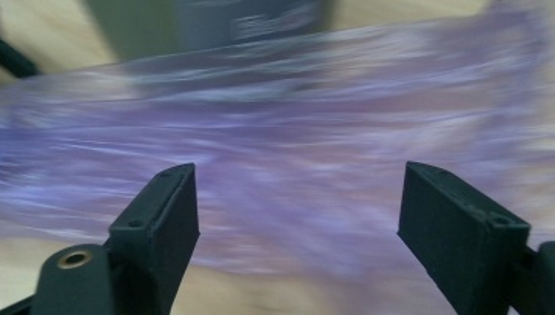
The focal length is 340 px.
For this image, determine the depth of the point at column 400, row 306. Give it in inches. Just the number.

6.2

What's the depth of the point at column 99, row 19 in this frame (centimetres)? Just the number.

19.2

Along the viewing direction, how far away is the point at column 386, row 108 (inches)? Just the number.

9.6

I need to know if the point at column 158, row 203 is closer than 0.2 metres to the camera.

yep

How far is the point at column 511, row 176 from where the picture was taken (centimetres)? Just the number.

20.4

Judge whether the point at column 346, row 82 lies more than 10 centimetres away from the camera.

yep

